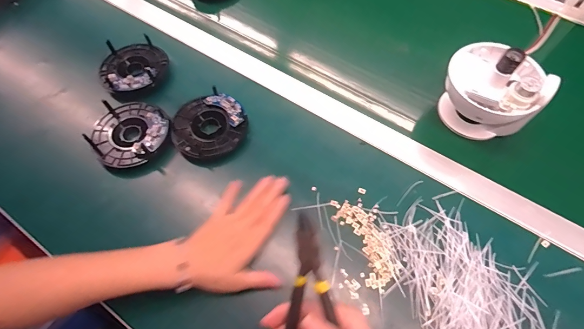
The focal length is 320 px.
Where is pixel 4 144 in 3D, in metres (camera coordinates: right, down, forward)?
(-0.404, -0.028, 0.449)

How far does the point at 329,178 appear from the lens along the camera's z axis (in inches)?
16.57

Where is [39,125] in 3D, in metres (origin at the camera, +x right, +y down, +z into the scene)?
(-0.361, -0.055, 0.457)

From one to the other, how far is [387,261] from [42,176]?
47.5cm

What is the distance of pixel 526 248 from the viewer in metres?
0.38

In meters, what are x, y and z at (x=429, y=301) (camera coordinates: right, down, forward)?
(0.150, 0.149, 0.348)

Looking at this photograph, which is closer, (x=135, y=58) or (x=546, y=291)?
(x=546, y=291)

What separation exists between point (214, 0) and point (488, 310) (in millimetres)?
652

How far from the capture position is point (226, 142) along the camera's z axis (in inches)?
16.83

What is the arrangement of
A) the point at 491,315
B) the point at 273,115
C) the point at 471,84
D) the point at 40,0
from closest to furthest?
the point at 491,315 → the point at 471,84 → the point at 273,115 → the point at 40,0

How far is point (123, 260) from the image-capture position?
1.058ft

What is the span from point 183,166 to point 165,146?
0.115 ft

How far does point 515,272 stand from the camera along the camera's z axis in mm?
364

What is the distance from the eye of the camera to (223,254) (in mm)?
342

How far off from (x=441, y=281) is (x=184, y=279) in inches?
10.92

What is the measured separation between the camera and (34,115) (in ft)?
1.51

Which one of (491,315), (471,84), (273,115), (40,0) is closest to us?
(491,315)

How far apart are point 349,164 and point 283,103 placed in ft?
0.46

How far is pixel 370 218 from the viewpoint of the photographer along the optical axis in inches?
15.43

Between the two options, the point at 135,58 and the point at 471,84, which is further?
the point at 135,58

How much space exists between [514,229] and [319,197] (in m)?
0.24

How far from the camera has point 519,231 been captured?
390mm
